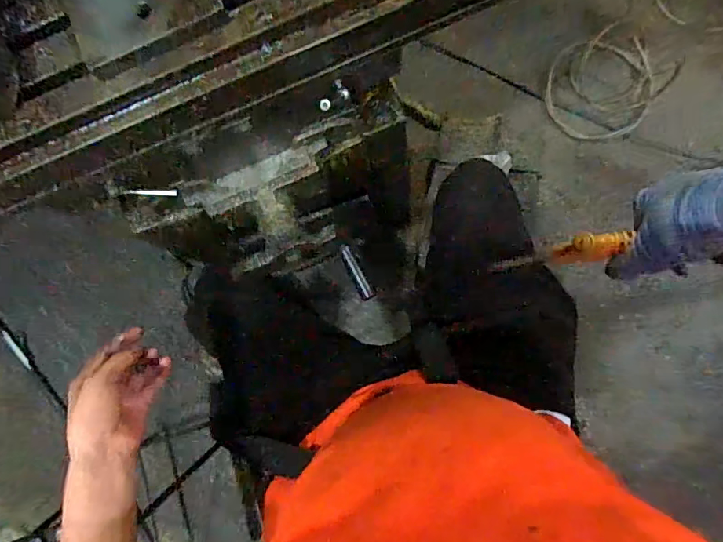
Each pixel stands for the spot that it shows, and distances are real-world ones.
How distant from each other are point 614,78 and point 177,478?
134.5cm

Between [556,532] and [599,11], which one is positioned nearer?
[556,532]

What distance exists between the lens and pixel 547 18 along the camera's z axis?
3.942 feet

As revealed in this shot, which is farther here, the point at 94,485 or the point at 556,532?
the point at 94,485

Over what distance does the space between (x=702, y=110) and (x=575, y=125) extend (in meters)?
0.399

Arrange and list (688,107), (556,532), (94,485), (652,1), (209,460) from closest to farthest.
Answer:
(556,532) < (94,485) < (209,460) < (652,1) < (688,107)

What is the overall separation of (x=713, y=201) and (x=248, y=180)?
1.513ft

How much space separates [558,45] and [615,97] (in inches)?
8.09

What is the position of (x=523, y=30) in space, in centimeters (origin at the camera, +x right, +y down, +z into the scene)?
(43.5, -64.6, 123.5)

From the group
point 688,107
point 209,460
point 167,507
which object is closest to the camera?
point 167,507

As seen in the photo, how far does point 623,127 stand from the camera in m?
1.228

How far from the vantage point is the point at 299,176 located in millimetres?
569

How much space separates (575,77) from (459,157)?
0.470m

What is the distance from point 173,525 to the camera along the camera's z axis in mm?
415

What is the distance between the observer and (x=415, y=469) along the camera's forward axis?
289 millimetres

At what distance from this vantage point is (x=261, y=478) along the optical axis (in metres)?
0.500

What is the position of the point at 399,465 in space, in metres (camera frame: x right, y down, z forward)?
(0.025, 0.128, 0.300)

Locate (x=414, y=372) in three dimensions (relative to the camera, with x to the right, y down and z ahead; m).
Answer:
(0.058, 0.113, 0.504)

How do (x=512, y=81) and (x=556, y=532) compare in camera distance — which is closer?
(x=556, y=532)

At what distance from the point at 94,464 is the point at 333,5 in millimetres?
439

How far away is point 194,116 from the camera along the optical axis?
0.434 meters

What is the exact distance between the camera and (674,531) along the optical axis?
0.200 m

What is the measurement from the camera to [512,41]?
1.254m
